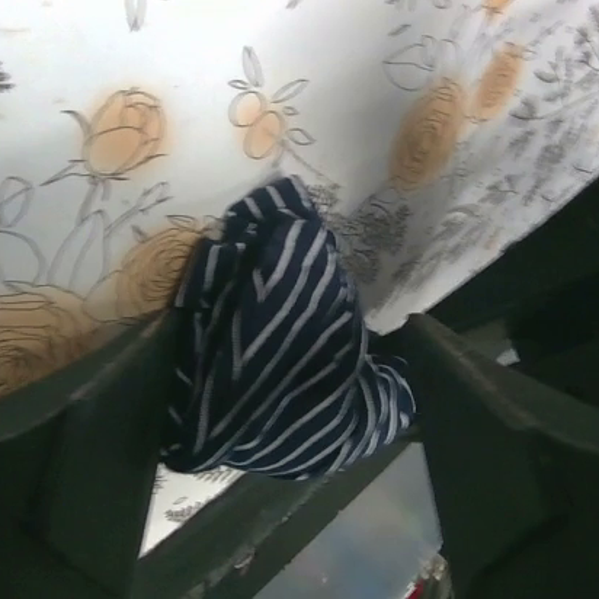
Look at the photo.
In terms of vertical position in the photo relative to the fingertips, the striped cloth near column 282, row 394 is further down.
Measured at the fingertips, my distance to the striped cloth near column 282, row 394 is 1.9 cm.
